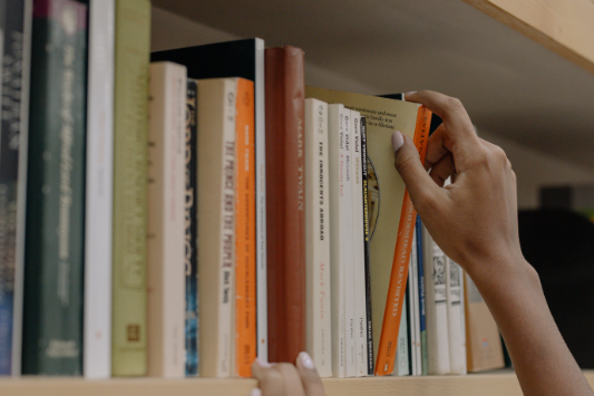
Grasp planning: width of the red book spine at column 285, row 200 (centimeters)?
~2.3 centimeters

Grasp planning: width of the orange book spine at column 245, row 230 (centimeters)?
~1.1 centimeters

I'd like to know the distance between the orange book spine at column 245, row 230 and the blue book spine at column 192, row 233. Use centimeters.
~3.7 centimeters

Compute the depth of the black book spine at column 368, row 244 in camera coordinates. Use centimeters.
~80.5 centimeters

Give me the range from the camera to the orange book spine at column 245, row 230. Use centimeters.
~70.1 centimeters

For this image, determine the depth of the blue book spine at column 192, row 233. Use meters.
~0.679 meters

